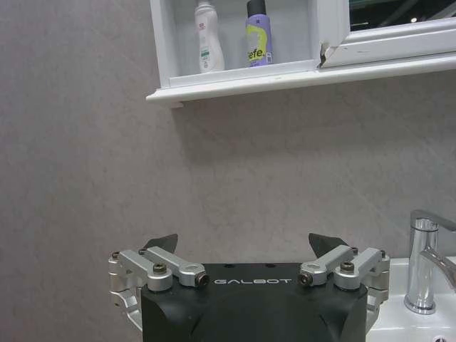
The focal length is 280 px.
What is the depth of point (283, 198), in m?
0.602
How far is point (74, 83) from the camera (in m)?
0.622
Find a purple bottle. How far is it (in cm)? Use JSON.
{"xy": [258, 23], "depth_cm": 48.9}
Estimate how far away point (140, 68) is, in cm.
59.9
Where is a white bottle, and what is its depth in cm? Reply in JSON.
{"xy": [211, 58], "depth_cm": 50.4}
